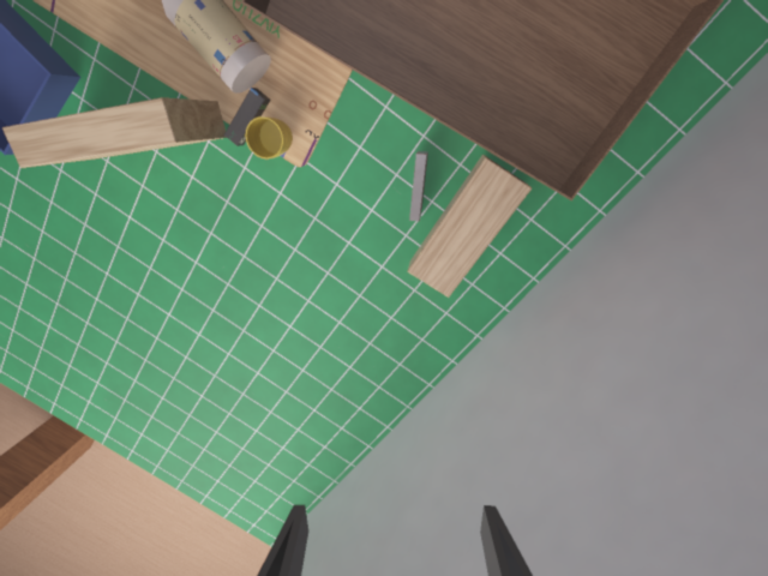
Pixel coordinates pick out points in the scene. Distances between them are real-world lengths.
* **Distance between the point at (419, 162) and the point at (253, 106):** 188 millimetres
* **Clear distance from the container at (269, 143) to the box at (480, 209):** 185 millimetres
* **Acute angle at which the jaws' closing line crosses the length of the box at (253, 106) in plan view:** 50 deg
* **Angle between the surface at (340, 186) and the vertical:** 90 deg
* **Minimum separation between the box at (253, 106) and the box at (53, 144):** 5 millimetres
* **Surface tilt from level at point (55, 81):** 90 deg
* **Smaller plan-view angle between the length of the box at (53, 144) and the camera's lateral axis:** 8 deg
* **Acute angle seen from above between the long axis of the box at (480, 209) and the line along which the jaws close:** 58 deg
